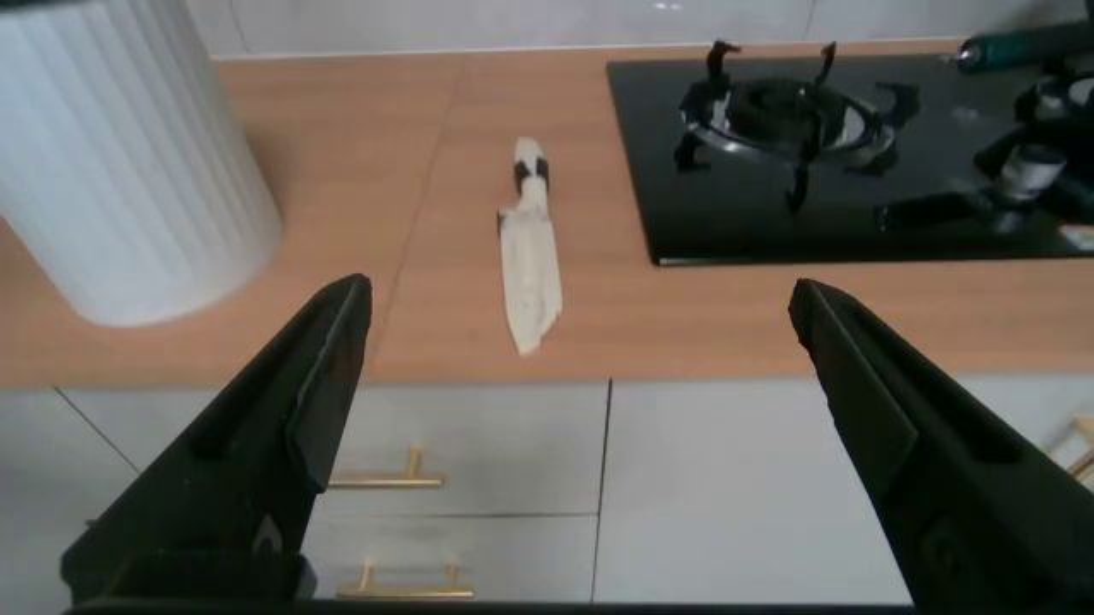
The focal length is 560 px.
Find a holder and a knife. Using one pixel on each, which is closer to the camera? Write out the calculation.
Holder: pixel (118, 154), depth ≈ 32.2 cm
Knife: pixel (532, 265), depth ≈ 40.4 cm
Compare the depths: 32.2 < 40.4
Answer: holder
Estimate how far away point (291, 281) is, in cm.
41.4
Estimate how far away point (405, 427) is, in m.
0.446
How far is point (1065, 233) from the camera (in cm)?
42.8
